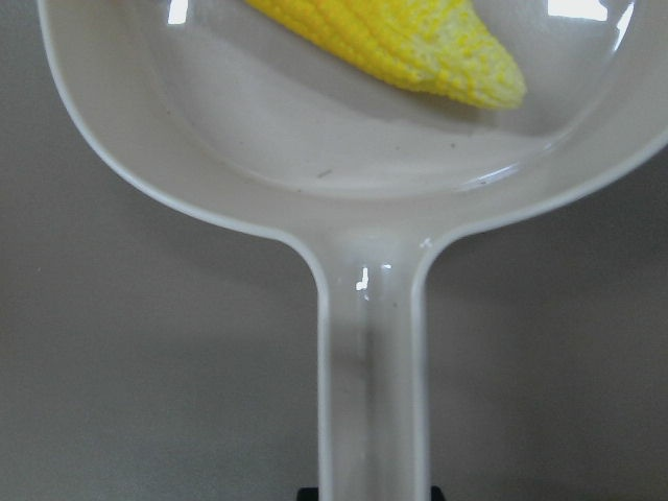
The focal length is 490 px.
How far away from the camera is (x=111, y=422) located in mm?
267

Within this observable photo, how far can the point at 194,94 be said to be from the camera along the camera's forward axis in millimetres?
202

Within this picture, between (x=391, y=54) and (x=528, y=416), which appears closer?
(x=391, y=54)

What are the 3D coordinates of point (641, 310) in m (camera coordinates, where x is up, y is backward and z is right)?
(-0.023, -0.196, 0.124)

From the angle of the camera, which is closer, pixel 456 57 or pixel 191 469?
pixel 456 57

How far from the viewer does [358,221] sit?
18.1 cm

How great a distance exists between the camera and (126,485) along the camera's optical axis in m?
0.273

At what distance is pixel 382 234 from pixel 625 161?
8.4 centimetres

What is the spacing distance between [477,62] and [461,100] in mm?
14

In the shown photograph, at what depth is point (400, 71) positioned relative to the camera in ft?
0.534

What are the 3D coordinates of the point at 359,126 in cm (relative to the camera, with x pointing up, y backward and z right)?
(5.0, -19.0, 1.0)

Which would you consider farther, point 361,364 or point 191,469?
point 191,469

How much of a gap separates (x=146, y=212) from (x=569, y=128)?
193mm

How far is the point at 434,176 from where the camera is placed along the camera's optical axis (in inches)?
7.32

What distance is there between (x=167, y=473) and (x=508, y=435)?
0.180 meters

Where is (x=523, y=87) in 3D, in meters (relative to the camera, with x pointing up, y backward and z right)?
(0.061, -0.177, 0.069)

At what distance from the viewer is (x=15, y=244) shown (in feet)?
0.852

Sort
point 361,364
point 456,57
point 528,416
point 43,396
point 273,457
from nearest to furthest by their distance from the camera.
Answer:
point 456,57 < point 361,364 < point 528,416 < point 273,457 < point 43,396

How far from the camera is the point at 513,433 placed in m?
0.217

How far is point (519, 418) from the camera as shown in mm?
215

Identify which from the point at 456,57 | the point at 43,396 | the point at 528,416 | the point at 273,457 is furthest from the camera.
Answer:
the point at 43,396

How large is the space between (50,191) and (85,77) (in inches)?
3.71
